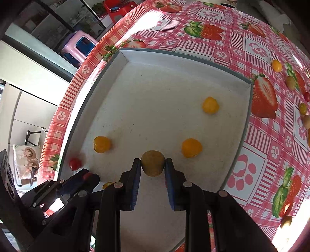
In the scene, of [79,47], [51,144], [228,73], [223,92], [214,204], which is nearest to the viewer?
[214,204]

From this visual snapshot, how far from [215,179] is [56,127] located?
10.06 inches

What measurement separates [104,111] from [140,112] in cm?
6.6

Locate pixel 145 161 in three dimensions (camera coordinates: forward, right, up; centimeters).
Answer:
(11.7, -0.7, -2.9)

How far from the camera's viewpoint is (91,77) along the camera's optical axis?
0.602ft

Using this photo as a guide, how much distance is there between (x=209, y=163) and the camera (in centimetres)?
12.3

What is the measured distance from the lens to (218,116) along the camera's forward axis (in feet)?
0.42

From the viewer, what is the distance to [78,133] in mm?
168

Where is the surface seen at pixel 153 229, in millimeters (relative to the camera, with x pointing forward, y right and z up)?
(123, 2, -132)

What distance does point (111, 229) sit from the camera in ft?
0.14

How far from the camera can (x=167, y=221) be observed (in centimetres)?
12.1

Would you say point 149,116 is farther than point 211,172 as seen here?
Yes

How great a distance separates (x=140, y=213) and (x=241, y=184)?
13.7 cm

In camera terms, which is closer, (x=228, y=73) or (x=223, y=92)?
(x=228, y=73)

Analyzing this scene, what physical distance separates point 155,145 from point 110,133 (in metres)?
0.07

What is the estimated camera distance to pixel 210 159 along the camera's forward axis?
0.405 feet

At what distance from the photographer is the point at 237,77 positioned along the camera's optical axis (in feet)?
0.34
